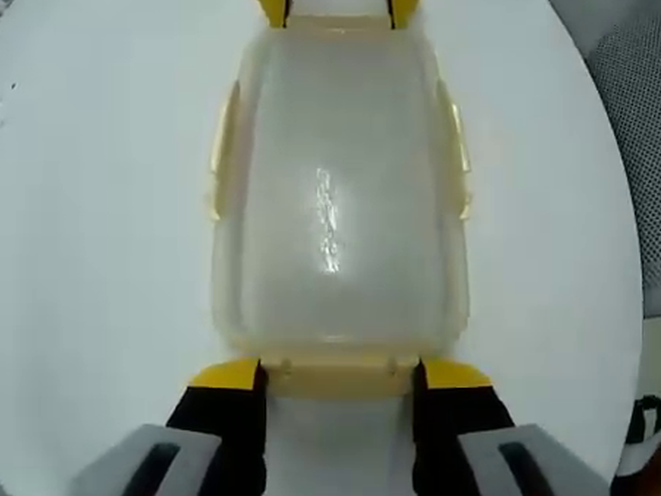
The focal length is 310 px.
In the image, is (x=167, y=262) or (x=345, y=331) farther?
(x=167, y=262)

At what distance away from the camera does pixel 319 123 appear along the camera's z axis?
0.136m

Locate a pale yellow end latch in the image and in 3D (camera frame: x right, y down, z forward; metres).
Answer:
(334,376), at (0.001, 0.051, 0.114)

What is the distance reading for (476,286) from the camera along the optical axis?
0.433 ft

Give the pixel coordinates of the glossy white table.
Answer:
(70,199)

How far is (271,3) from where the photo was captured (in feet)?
0.421

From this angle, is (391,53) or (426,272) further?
(391,53)

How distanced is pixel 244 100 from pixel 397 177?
89mm

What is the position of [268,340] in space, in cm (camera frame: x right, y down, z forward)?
(-2.6, 3.8, 12.3)

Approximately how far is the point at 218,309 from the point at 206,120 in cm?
10.1

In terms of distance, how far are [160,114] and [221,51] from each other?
5.6 cm

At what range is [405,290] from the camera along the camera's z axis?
12.5cm

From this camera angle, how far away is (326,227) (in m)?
0.130

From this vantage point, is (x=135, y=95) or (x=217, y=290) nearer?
(x=217, y=290)

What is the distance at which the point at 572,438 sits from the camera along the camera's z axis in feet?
0.370

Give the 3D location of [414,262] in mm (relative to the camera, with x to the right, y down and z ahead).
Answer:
(35, 7, 128)

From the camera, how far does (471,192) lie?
13.9 cm

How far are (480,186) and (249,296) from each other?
0.394 feet

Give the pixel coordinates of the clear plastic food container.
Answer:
(334, 199)

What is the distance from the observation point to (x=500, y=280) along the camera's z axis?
132 mm
